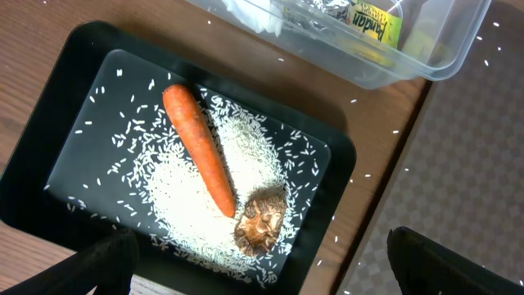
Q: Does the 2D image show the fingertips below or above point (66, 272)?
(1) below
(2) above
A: (2) above
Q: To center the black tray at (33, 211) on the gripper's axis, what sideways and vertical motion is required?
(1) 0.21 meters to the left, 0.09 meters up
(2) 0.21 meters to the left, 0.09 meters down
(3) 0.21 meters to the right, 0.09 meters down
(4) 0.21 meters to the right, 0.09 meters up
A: (2) 0.21 meters to the left, 0.09 meters down
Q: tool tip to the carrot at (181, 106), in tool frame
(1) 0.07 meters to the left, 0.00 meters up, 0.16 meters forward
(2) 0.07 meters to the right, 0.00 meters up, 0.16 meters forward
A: (1) 0.07 meters to the left, 0.00 meters up, 0.16 meters forward
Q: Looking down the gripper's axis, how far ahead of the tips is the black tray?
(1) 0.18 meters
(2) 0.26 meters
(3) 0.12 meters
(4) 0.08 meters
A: (3) 0.12 meters
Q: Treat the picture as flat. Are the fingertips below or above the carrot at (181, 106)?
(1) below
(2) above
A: (1) below
